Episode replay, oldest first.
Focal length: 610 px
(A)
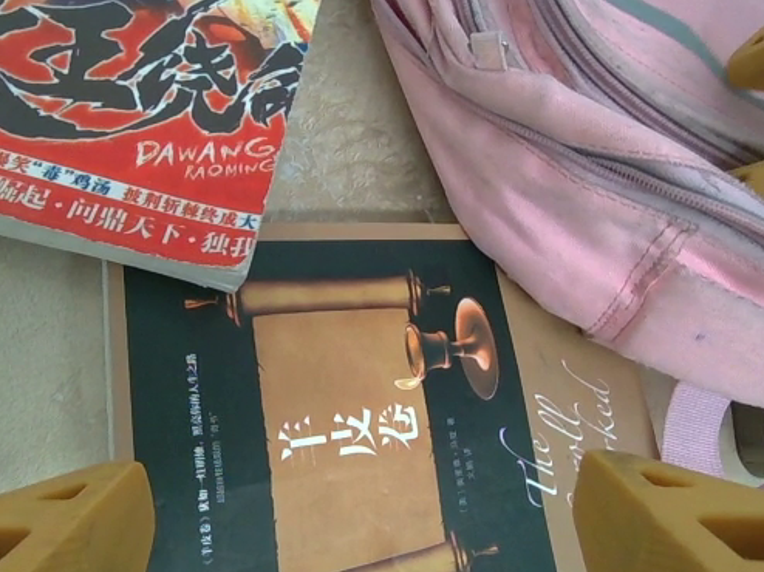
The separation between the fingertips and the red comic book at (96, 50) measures 16.8cm.
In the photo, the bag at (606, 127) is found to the right of the gripper.
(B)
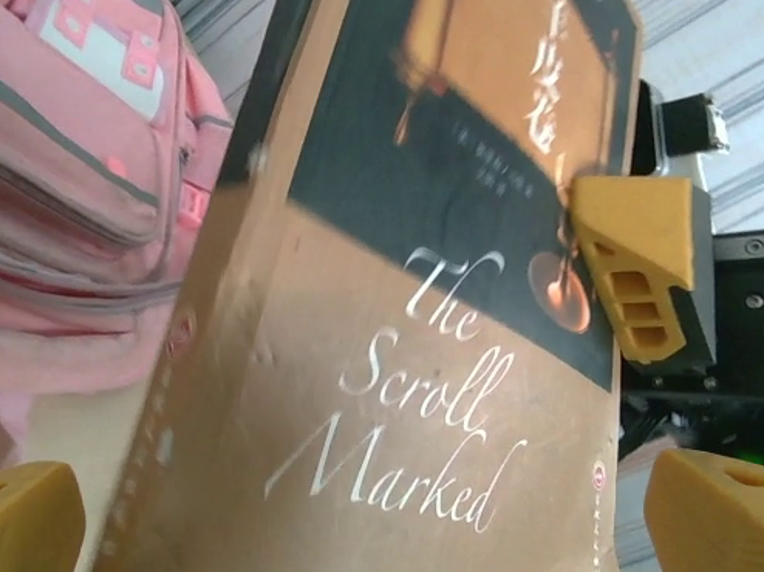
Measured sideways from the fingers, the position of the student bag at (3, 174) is 18.0cm to the left.
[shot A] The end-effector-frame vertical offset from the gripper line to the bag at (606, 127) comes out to 2.5cm up.
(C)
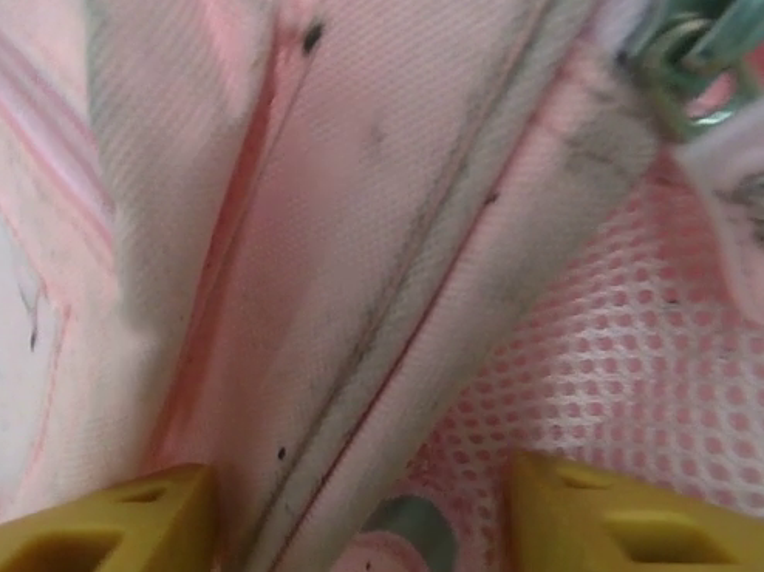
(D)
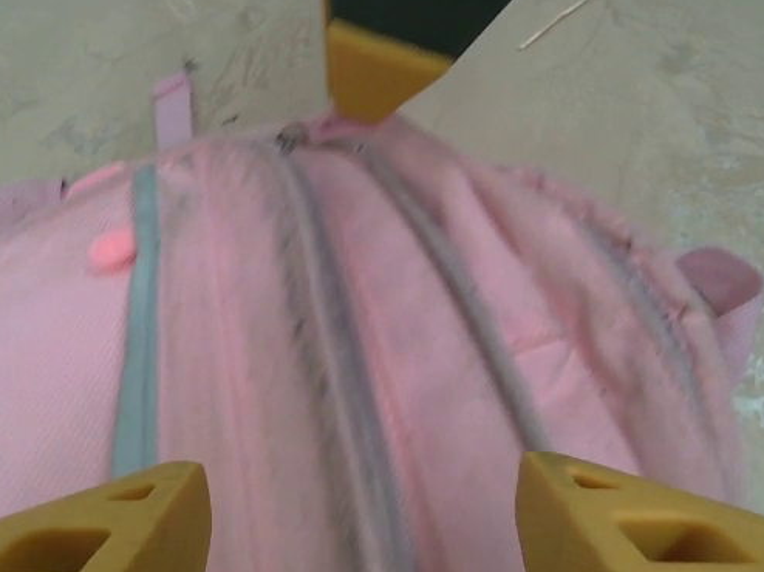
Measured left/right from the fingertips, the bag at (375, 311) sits 0.5cm to the right.
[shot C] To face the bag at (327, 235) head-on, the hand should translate 0.4cm to the left and 4.2cm up.
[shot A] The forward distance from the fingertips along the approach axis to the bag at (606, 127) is 12.7cm.
